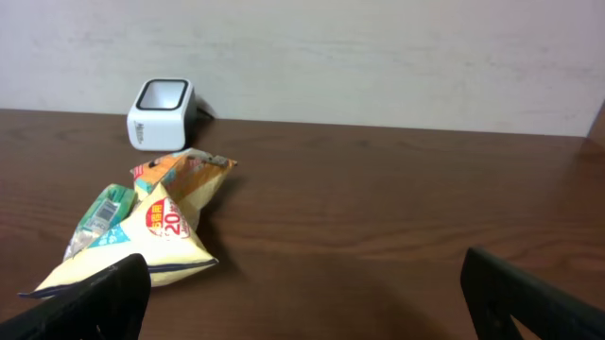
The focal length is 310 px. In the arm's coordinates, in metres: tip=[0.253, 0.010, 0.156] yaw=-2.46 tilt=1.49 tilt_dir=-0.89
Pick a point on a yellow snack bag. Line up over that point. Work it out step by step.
Yellow snack bag: pixel (166, 231)
Going straight down, the gripper lands: below the picture
Error right in the picture ≈ -0.100 m
Error up in the picture ≈ 0.110 m
Picture right, in the arm's axes = (cos(yaw), sin(yaw)) = (cos(-2.46), sin(-2.46)) = (-0.777, -0.630)
Picture up, in the arm's axes = (-sin(yaw), cos(yaw)) = (0.630, -0.777)
Move = error right × picture right + error up × picture up = -0.100 × (-0.777, -0.630) + 0.110 × (0.630, -0.777) = (0.147, -0.022) m
New position = tip + move = (0.253, 0.010) + (0.147, -0.022) = (0.400, -0.012) m
Length of the move = √(0.147² + (-0.022)²) = 0.149 m
Lined up before the move (within 0.02 m)? 0.149 ≥ 0.02, so no
